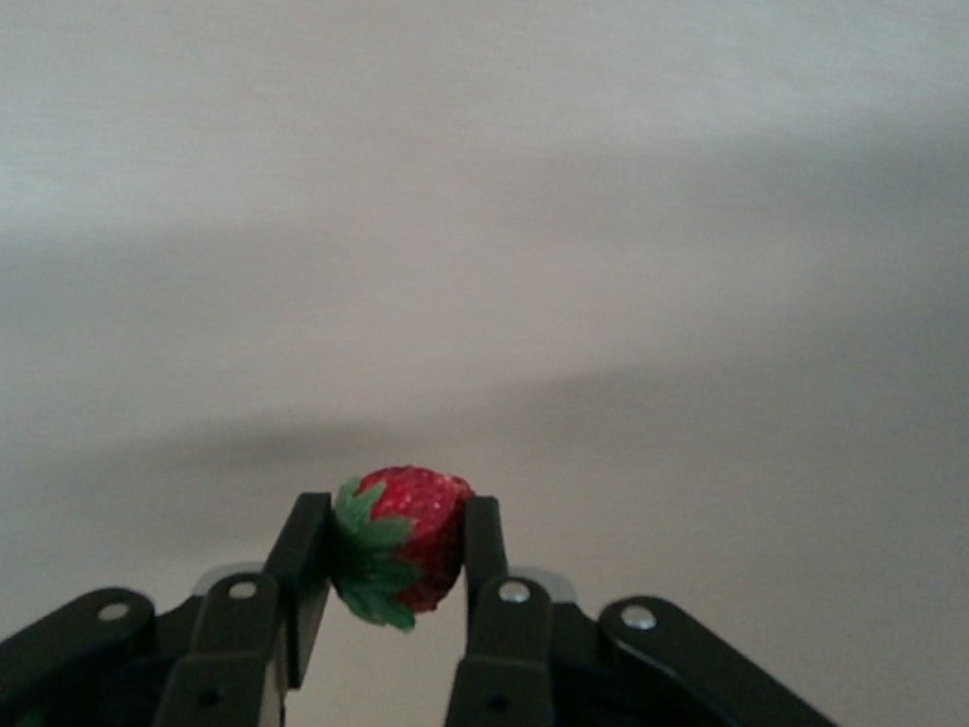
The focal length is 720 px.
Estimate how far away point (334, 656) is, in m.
0.252
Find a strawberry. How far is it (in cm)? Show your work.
Position in the image: (400, 516)
Opposite edges: (383, 625), (409, 467)
Size in the image = √((409 - 383)² + (625 - 467)²) = 160 px
True size ≈ 3.2 cm
Distance from the camera = focal length · true size / size in the image = 720 · 3.2 / 160 = 14.4 cm
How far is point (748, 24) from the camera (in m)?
0.217
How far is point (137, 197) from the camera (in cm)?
22.2
